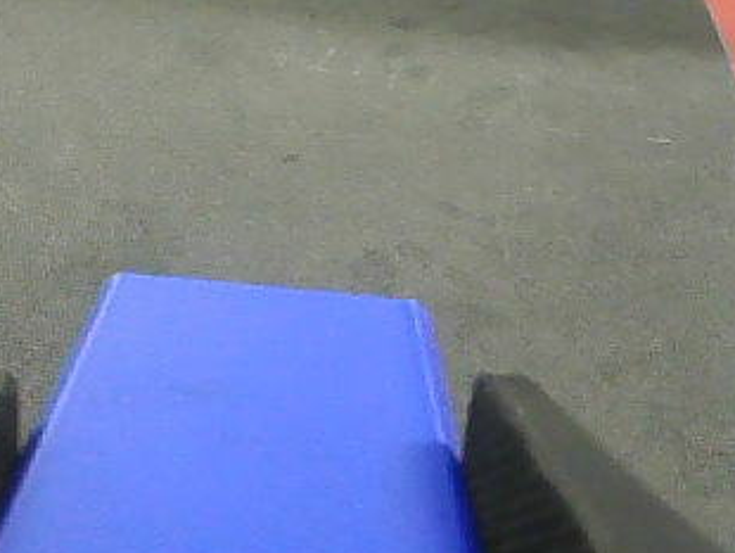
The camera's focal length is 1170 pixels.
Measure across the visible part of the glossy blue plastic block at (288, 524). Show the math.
True size ≈ 4.1 cm
Opposite edges: (1, 524), (468, 524)
Size in pixels = 468 - 1 = 467 px
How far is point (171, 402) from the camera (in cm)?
12.0
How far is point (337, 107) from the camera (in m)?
0.60
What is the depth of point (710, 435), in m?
0.43
